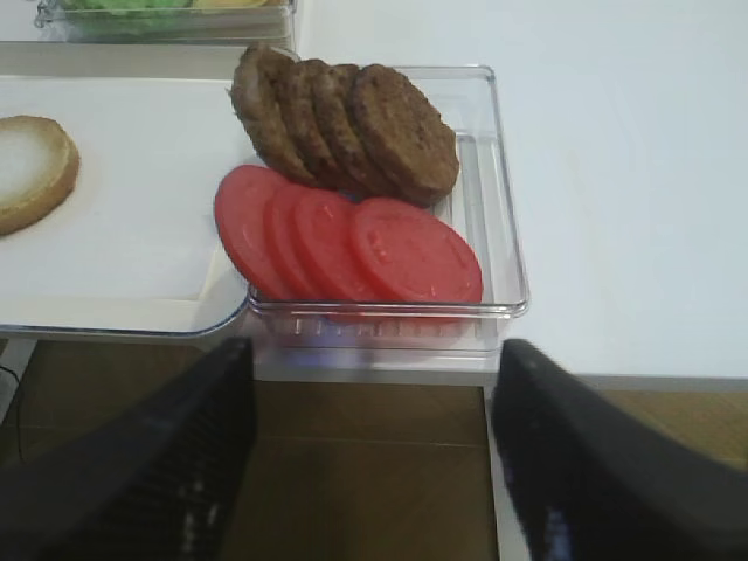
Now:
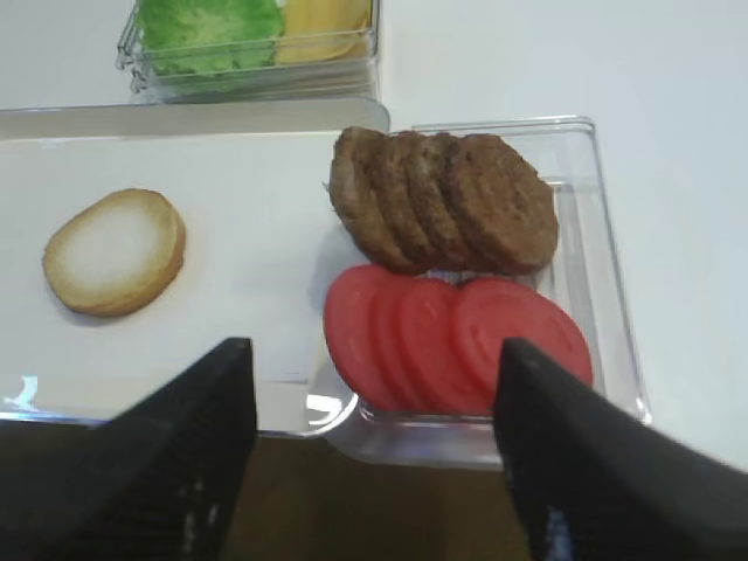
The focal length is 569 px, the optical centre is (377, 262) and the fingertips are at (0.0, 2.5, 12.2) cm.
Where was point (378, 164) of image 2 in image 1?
[284, 78]
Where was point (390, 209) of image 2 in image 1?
[294, 120]
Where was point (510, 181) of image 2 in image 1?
[414, 116]
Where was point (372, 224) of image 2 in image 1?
[273, 130]
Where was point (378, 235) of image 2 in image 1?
[278, 141]
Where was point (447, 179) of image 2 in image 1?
[351, 97]
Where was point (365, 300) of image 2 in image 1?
[261, 196]
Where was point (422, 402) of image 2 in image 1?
[314, 289]
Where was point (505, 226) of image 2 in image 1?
[407, 147]
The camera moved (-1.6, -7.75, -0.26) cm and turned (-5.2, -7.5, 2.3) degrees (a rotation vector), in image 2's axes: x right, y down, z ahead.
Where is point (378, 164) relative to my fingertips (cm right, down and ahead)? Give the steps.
In image 1: (284, 78)
Lens distortion: small
With the camera's turn undone = (284, 78) rotated by (5.2, 7.5, -2.3) degrees = (349, 25)
Shift in y = 25 − 164 = -139 px
Pixels from centre = 25 − 262 = -237 px
Depth = (focal length × move down − pixels from centre × move ahead) / shift = (569 × (-7.75) − (-237) × (-0.26)) / (-139) = (-4409.75 − 61.62) / (-139) = -4471.37 / (-139) = 32.2 cm
Right of the camera = (x − centre x) × depth / focal length = (378 − 377) × 32.2 / 569 = 0.1 cm
Down from the camera = (y − centre y) × depth / focal length = (164 − 262) × 32.2 / 569 = -5.5 cm
Offset = (right, down, depth) − fingertips = (0.1, -5.5, 32.2) − (0.0, 2.5, 12.2) = (0.1, -8.0, 20.0) cm
Would closing now pinch that exact spot? no
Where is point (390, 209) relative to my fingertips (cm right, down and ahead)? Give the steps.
In image 1: (294, 120)
Lens distortion: small
With the camera's turn undone = (294, 120) rotated by (5.2, 7.5, -2.3) degrees = (361, 68)
Shift in y = 68 − 209 = -141 px
Pixels from centre = 68 − 262 = -194 px
Depth = (focal length × move down − pixels from centre × move ahead) / shift = (569 × (-7.75) − (-194) × (-0.26)) / (-141) = (-4409.75 − 50.44) / (-141) = -4460.19 / (-141) = 31.6 cm
Right of the camera = (x − centre x) × depth / focal length = (390 − 377) × 31.6 / 569 = 0.7 cm
Down from the camera = (y − centre y) × depth / focal length = (209 − 262) × 31.6 / 569 = -2.9 cm
Offset = (right, down, depth) − fingertips = (0.7, -2.9, 31.6) − (0.0, 2.5, 12.2) = (0.7, -5.4, 19.4) cm
Would closing now pinch that exact spot? no
